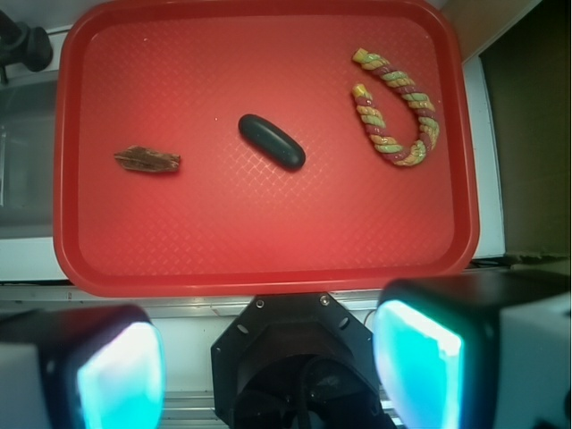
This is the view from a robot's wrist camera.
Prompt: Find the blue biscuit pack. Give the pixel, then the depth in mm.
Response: blue biscuit pack not found

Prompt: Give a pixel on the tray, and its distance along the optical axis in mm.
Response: x=268, y=231, 287 millimetres

